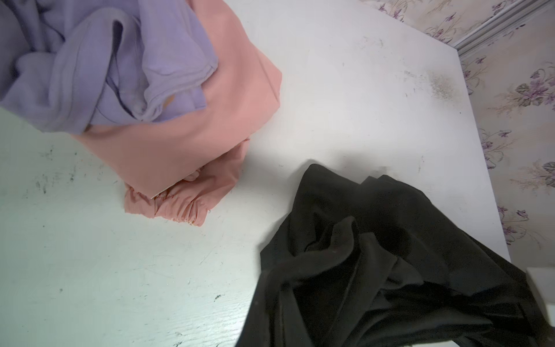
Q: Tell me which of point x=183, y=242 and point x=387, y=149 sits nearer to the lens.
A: Pretty sure it's point x=183, y=242.
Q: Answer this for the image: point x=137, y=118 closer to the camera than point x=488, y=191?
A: Yes
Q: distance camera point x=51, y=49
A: Estimated at 16.2cm.
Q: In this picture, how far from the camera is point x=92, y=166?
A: It's about 21.0cm away.
